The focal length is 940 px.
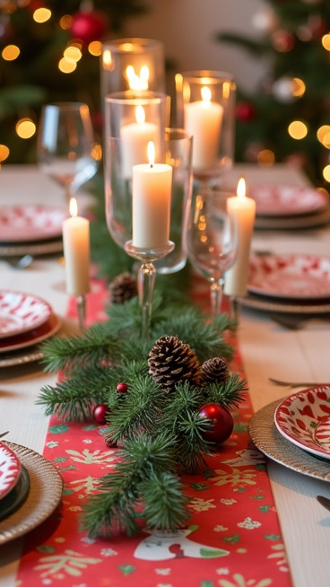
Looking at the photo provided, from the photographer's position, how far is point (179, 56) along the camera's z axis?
3933 mm

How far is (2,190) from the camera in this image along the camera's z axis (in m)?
2.30

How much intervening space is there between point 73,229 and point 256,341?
0.33 m

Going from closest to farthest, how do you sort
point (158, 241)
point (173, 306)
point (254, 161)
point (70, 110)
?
point (158, 241), point (173, 306), point (70, 110), point (254, 161)

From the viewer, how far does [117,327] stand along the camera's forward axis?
1.31 m

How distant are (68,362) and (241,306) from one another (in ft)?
1.50

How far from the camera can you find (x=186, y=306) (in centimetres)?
147

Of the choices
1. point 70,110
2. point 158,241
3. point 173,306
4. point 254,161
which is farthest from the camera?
point 254,161

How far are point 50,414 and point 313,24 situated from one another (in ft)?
8.92

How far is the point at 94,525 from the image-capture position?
0.88 meters

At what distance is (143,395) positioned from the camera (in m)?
1.06

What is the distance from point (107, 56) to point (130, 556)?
4.30ft

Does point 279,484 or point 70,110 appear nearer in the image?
point 279,484

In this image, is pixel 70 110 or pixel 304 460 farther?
pixel 70 110

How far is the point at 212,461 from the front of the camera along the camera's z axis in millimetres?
1062

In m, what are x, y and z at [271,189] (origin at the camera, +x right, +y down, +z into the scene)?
(0.25, -0.24, 2.21)

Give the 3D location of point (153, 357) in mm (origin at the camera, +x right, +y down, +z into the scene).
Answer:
(-13, 74, 1094)

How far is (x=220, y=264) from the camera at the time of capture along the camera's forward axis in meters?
1.35

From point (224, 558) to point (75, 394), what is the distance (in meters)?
0.35

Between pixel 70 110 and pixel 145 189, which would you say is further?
pixel 70 110

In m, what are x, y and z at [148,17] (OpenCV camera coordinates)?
(-0.07, -1.11, 3.88)

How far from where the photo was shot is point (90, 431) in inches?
44.7

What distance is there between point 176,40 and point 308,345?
108 inches
